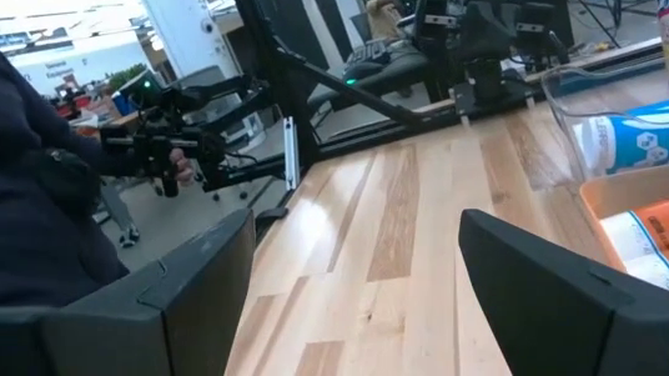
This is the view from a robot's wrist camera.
| tool tip to the orange sealant tube located at (x=662, y=234) along axis (millimetres) | 123 |
| the orange sealant tube located at (x=662, y=234) sideways distance from gripper (millimetres) | right: 209 |
| vertical TCP jog to the orange sealant tube located at (x=662, y=234) in wrist frame (millimetres) | down: 85 |
